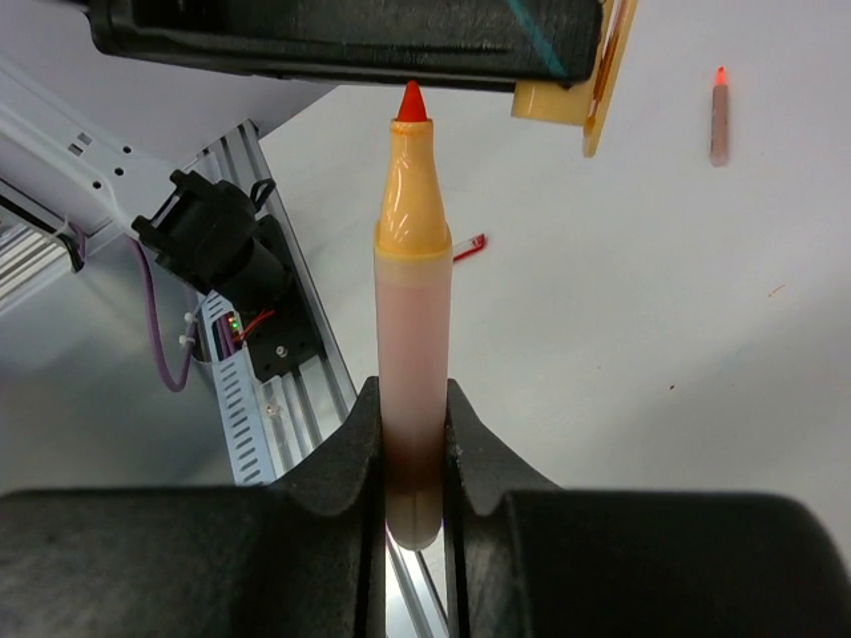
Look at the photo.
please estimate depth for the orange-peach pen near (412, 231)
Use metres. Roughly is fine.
0.08 metres
